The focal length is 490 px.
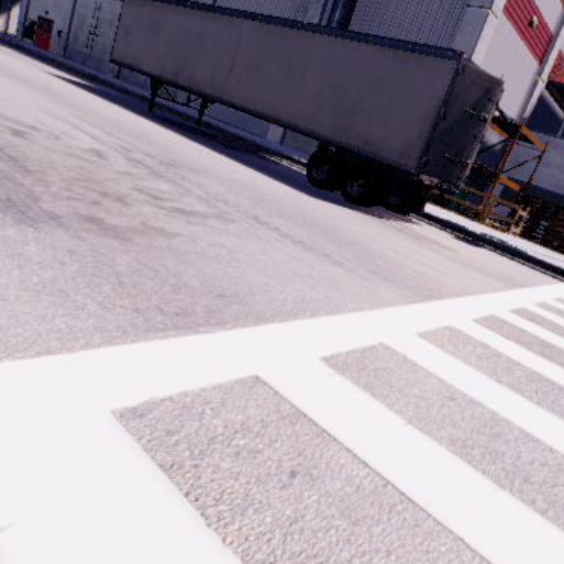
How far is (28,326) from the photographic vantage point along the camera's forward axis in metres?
2.46

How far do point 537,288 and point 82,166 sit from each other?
8.09m

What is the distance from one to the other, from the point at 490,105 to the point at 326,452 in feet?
35.4

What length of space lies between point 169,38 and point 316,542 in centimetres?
1889

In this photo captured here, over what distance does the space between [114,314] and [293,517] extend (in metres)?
1.57

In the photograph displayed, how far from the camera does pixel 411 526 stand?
1.93m

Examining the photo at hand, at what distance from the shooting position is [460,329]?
4.73 m

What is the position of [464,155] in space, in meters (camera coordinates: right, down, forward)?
(4.37, -3.01, 11.07)

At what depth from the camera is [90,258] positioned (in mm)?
3482

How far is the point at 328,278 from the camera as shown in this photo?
4.95 meters

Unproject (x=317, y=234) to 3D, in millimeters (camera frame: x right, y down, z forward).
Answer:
(541, -692, 6948)

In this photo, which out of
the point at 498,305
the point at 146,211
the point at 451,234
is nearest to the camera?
the point at 146,211

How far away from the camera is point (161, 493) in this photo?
1.73 meters

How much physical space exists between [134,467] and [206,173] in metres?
7.59

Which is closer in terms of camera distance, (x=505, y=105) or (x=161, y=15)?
(x=161, y=15)

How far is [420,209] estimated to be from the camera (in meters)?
13.5

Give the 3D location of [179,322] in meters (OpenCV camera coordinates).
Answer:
(-0.60, 0.24, 2.99)

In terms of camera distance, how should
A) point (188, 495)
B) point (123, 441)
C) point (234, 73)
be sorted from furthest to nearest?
point (234, 73) > point (123, 441) > point (188, 495)

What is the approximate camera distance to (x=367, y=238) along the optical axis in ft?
26.2

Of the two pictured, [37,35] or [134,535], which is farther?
[37,35]

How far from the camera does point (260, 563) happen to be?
5.19 feet

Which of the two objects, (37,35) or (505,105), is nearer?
(505,105)

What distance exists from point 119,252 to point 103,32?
37.0 metres
